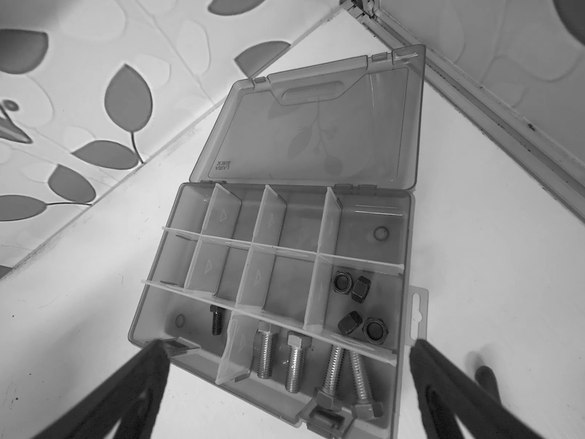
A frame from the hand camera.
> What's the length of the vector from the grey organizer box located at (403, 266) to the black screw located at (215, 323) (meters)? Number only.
0.220
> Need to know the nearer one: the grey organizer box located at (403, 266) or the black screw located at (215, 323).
grey organizer box
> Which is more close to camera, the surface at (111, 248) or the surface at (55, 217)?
surface at (111, 248)
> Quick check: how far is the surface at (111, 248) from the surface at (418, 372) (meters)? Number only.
0.505
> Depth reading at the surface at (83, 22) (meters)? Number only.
0.317
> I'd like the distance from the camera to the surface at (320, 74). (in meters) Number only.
0.361
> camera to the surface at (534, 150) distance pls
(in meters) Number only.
0.277
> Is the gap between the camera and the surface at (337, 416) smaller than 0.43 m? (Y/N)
Y.
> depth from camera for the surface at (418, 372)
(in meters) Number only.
0.091
